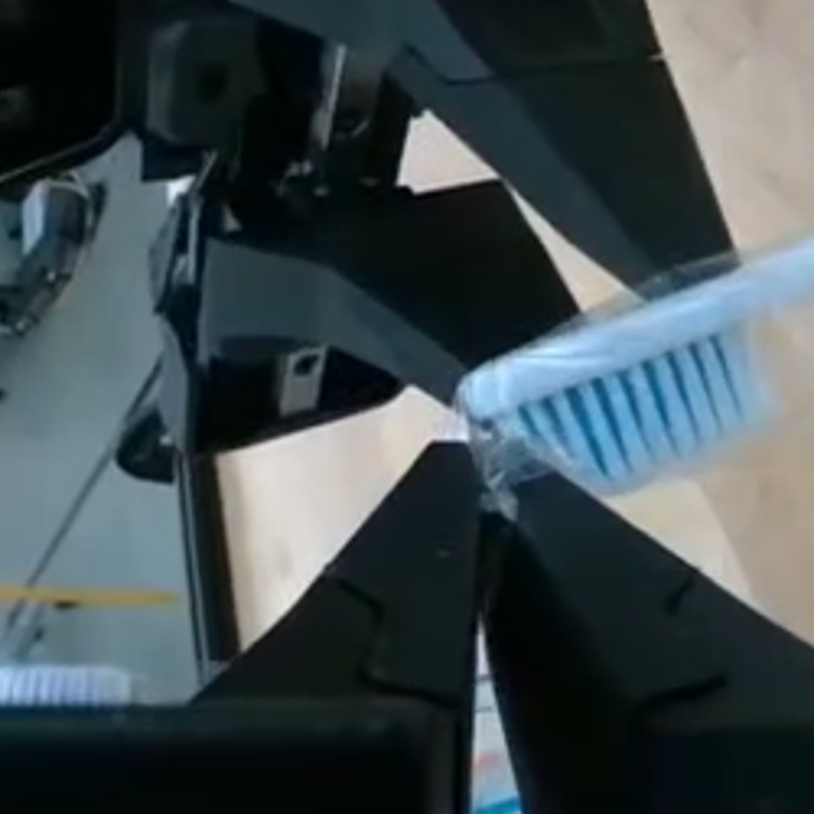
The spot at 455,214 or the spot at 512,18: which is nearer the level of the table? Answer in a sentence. The spot at 455,214 is lower.
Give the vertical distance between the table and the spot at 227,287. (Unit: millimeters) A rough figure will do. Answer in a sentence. Its height is 174 mm.
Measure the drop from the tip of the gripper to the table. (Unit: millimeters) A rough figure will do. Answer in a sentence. I'd estimate 174 mm.
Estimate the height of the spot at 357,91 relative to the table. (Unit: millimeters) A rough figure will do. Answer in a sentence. It's 160 mm up.
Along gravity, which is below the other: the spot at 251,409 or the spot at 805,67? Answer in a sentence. It's the spot at 805,67.
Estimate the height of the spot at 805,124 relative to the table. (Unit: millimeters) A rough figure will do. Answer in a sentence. It's 0 mm up.
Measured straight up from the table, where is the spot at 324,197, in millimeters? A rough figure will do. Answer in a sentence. It's 159 mm up.
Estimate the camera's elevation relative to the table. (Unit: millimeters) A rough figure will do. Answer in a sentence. The camera is at 240 mm.
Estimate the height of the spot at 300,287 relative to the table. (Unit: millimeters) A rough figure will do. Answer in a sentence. It's 165 mm up.
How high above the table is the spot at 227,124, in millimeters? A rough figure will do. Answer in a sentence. Its height is 179 mm.
